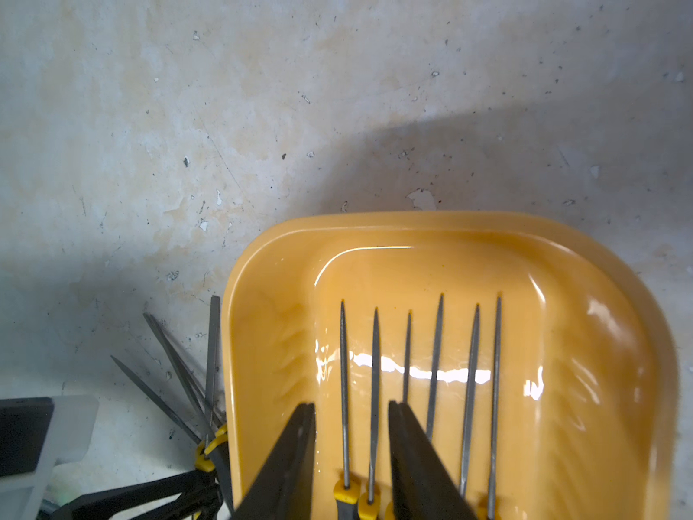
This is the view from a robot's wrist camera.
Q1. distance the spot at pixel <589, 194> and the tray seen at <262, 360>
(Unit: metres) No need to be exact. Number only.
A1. 0.18

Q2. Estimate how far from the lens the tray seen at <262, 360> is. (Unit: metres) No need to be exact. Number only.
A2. 0.16

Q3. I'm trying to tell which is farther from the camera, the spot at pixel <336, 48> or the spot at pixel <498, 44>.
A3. spot at pixel <336, 48>

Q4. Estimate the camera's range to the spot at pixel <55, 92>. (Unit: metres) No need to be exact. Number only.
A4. 0.25

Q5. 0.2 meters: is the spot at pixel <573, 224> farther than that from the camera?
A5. no

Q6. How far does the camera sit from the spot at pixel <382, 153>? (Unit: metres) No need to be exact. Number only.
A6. 0.17

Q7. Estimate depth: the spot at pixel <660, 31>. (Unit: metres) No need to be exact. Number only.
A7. 0.13

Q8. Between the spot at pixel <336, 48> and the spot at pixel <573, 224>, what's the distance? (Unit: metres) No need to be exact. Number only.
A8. 0.16

